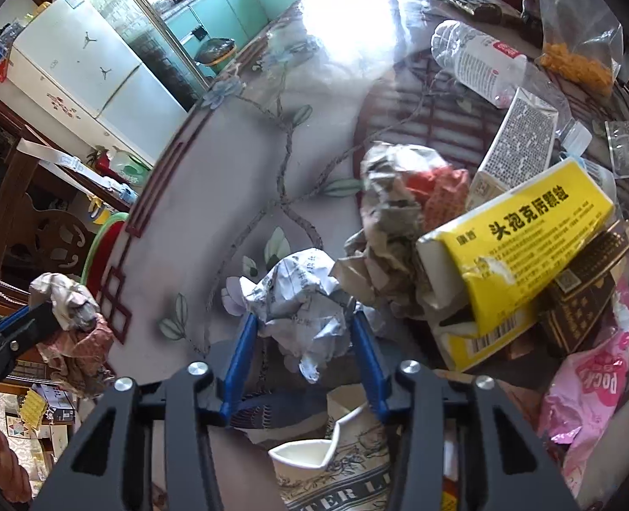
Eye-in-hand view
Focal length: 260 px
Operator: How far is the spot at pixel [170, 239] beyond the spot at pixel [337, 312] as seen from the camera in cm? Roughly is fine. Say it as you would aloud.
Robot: ten centimetres
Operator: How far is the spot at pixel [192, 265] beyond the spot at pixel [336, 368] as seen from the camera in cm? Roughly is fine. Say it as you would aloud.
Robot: five centimetres
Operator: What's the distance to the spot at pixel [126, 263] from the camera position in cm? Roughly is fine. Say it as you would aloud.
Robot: twenty-one centimetres
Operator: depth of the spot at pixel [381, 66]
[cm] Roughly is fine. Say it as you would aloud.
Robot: twenty-one centimetres
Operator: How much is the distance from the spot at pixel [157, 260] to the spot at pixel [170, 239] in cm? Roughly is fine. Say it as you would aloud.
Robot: two centimetres
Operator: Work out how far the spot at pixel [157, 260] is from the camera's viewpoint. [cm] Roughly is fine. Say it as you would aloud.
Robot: twenty centimetres
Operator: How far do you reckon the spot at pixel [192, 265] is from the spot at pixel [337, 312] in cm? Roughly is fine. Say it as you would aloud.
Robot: fourteen centimetres
